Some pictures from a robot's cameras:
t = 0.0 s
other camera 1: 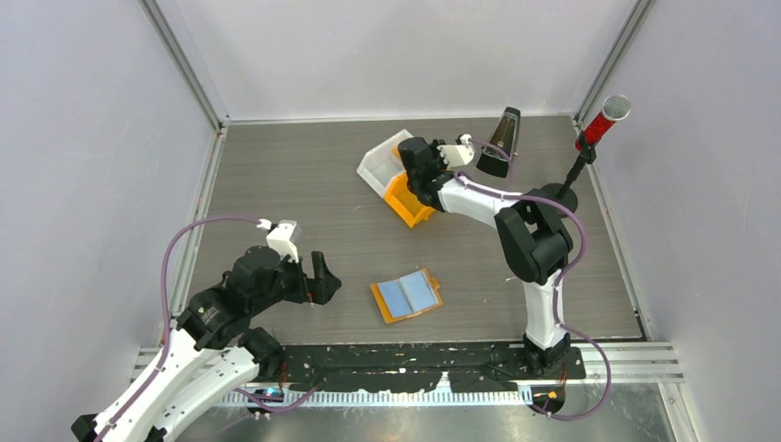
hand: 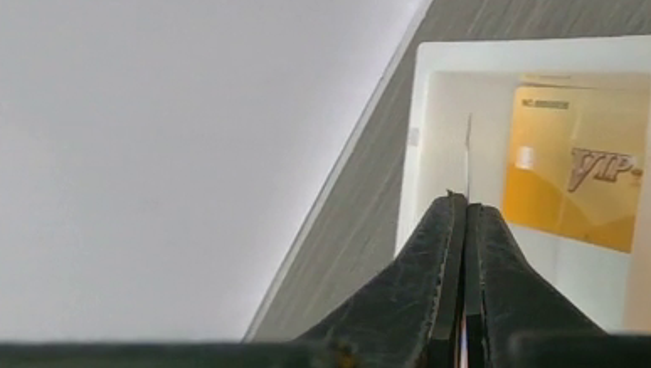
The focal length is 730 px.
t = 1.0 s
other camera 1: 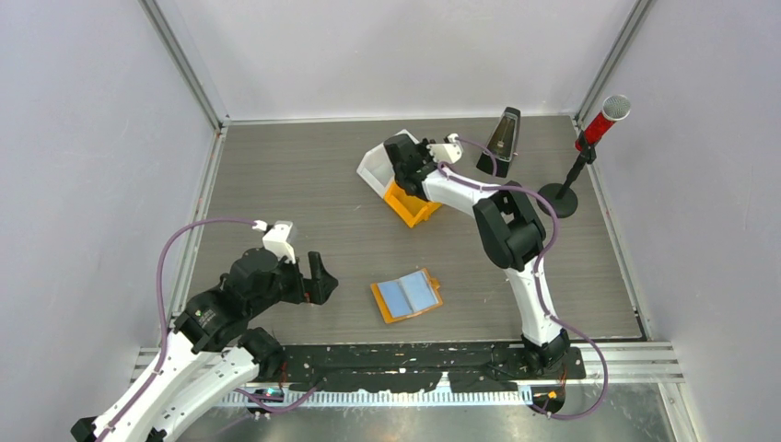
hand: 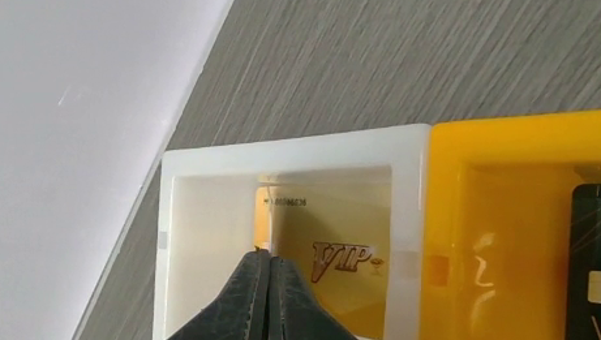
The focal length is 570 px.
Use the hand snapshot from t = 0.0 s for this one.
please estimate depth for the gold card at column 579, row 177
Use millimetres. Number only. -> 248
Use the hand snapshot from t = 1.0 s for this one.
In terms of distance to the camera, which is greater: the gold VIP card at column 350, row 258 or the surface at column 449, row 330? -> gold VIP card at column 350, row 258
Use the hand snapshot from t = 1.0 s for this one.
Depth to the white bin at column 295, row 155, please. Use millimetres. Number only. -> 173
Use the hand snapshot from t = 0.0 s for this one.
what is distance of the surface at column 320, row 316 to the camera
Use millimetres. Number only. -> 495
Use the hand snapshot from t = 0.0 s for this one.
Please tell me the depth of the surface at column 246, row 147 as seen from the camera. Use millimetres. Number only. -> 485
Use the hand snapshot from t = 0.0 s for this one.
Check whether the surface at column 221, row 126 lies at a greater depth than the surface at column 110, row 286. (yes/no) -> no
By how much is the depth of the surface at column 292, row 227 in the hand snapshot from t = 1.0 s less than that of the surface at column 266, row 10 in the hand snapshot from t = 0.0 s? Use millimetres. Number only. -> 205
